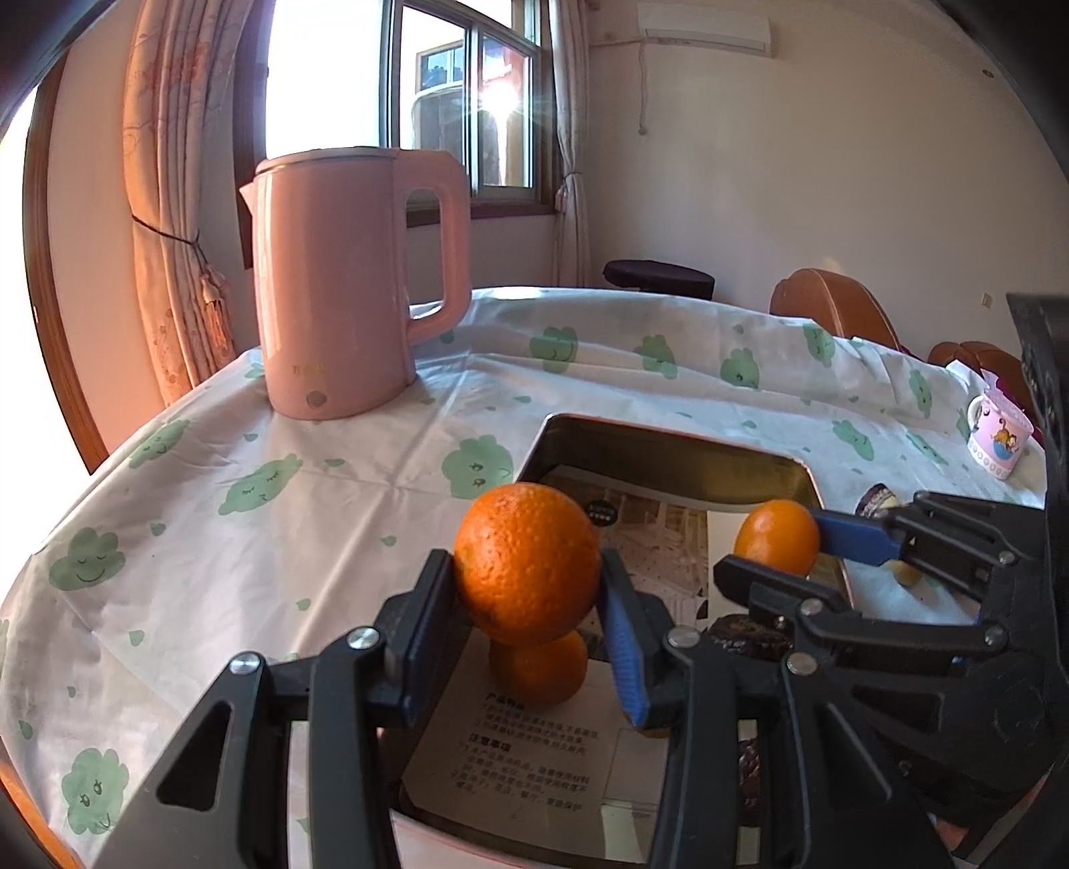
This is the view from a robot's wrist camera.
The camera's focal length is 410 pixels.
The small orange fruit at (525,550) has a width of 38 mm.
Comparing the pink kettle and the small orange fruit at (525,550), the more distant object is the pink kettle.
